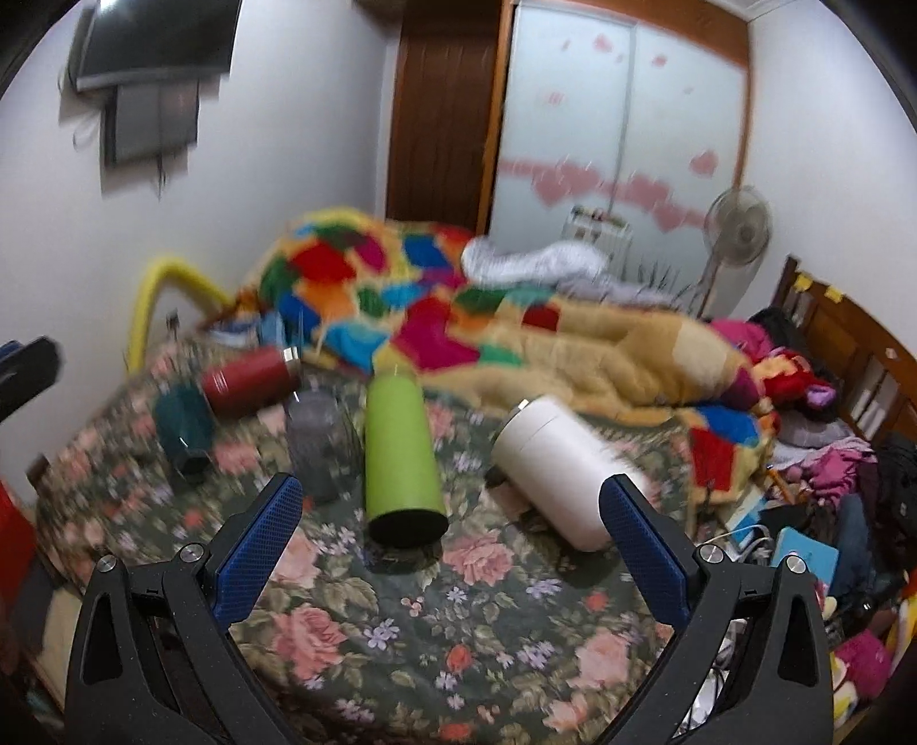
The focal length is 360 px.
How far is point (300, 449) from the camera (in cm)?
27.7
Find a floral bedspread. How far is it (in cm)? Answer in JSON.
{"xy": [400, 647], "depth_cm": 20.6}
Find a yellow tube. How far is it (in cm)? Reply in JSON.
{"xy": [149, 303], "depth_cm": 93.3}
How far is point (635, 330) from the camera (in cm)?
62.4
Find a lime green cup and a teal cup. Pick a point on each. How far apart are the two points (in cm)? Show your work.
Lime green cup: pixel (400, 452), depth ≈ 28.5 cm
Teal cup: pixel (183, 427), depth ≈ 28.0 cm
Offset in the image plane ≈ 22.5 cm
Depth offset = 28.5 − 28.0 = 0.5 cm
Total distance = √(offset in the image plane² + depth offset²) = √(22.5² + 0.5²) = 22.5 cm
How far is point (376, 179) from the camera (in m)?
2.534
